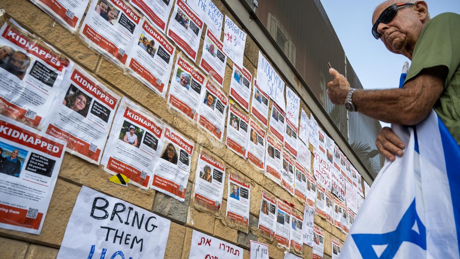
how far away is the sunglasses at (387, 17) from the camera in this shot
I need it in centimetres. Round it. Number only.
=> 121
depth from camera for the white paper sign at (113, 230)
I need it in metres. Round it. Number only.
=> 1.23
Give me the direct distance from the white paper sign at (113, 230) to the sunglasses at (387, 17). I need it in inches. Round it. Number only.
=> 41
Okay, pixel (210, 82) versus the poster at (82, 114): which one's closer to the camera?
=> poster at (82, 114)
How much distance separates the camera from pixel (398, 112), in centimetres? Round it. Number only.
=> 103
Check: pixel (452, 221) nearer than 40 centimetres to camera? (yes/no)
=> no
